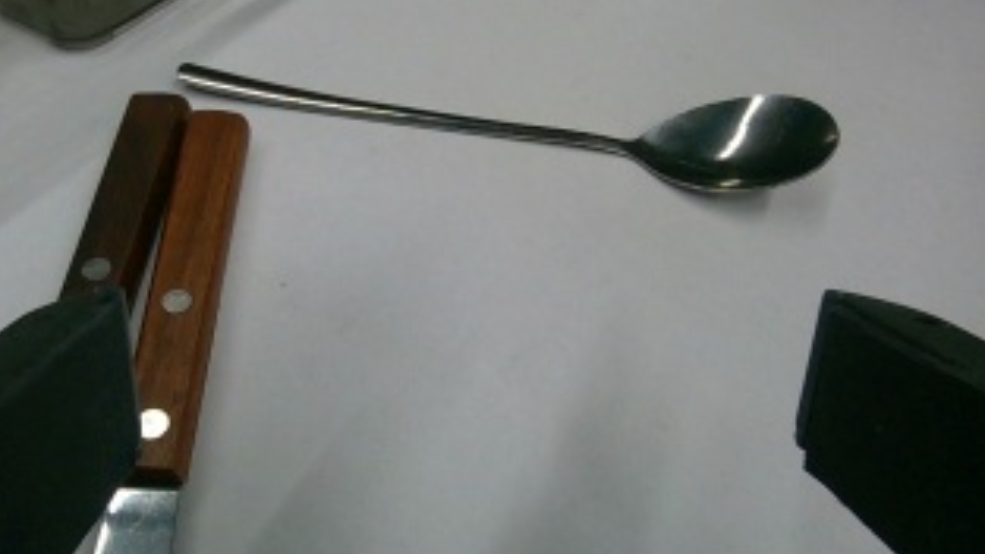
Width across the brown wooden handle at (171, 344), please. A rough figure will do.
14 mm
